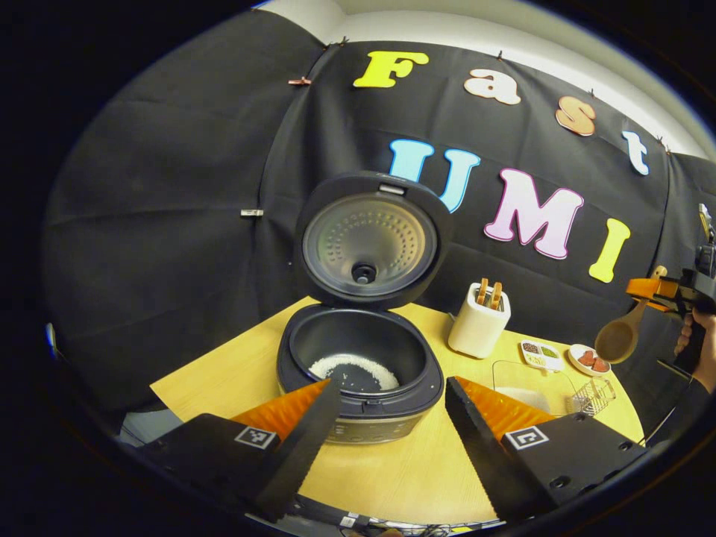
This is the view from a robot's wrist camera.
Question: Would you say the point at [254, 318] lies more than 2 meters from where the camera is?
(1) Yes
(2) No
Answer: 2

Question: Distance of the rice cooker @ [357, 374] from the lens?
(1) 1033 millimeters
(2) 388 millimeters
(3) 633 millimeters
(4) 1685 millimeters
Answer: 2

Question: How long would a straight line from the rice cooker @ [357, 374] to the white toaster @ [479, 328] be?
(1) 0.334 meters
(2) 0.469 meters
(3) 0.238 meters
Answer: 1

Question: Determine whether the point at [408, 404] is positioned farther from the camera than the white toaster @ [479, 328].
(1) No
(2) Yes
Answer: 1

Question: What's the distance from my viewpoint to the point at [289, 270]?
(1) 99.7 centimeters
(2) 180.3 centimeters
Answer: 1

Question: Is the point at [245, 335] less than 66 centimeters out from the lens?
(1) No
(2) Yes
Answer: 2

